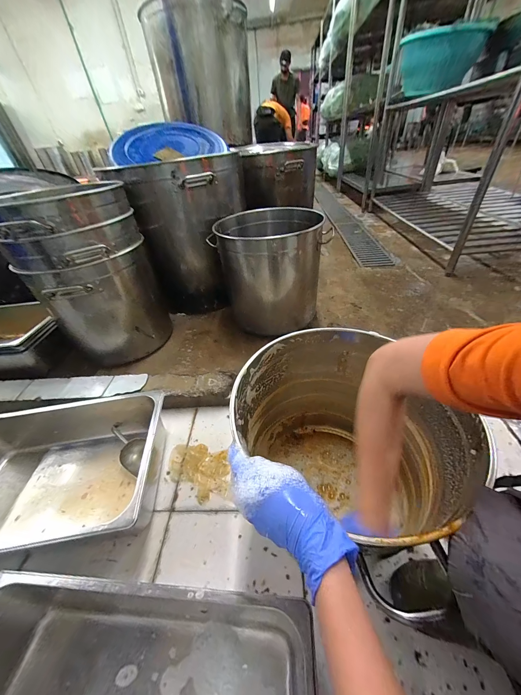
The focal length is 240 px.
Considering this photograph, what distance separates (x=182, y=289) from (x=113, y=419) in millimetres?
693

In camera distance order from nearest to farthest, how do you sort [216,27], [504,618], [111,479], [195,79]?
[504,618], [111,479], [216,27], [195,79]

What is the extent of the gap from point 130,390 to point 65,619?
0.524 metres

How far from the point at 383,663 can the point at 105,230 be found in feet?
3.186

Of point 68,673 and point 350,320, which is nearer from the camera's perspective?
point 68,673

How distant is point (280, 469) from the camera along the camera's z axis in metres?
0.276

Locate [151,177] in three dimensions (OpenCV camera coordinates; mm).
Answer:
(-402, -627, 903)

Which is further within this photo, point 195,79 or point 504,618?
point 195,79

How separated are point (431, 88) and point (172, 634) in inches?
116.77

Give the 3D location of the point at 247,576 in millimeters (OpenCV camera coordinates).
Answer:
(-26, 459, 491)

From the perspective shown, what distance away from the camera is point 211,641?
0.428 metres

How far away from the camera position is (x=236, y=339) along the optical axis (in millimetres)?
1024

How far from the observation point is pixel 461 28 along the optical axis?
1.521 m

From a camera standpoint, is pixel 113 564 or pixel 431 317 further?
pixel 431 317

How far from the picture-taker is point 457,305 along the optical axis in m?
1.069

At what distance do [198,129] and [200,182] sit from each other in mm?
361

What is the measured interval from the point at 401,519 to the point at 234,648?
1.282 feet

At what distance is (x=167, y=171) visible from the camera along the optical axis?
885 millimetres

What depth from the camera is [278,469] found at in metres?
0.276

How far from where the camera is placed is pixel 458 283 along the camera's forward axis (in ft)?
4.025

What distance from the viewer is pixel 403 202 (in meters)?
2.031

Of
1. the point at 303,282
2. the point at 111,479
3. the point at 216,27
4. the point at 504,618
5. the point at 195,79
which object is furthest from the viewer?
the point at 195,79

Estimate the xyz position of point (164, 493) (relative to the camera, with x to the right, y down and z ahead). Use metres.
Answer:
(-0.244, 0.371, 0.621)
